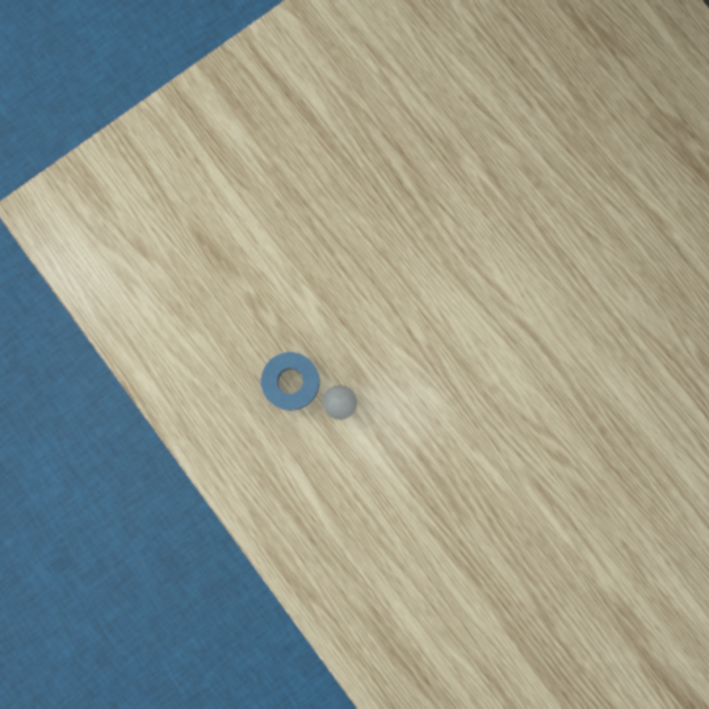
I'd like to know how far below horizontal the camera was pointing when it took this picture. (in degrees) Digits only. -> 83
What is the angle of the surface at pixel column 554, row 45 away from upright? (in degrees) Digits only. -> 90
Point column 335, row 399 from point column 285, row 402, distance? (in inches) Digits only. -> 2.6
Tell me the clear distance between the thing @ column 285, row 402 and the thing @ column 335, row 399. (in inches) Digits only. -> 0.4
